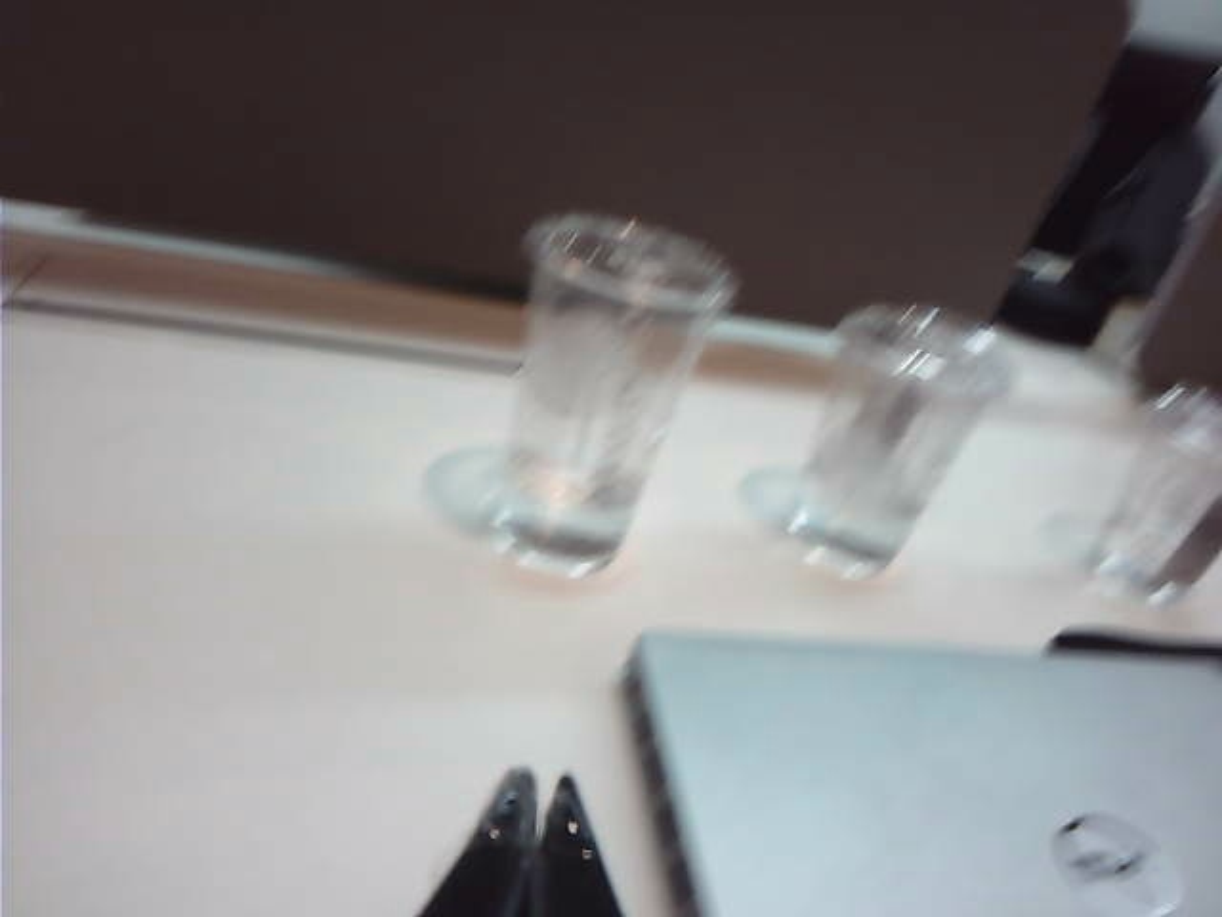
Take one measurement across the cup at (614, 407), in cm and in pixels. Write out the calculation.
Real size ≈ 16.5 cm
Opposite edges: (597, 567), (635, 219)
Apparent size = sqrt((635 - 597)^2 + (567 - 219)^2) = 350 px
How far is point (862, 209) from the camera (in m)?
0.736
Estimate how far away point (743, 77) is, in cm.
64.7
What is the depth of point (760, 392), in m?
0.704
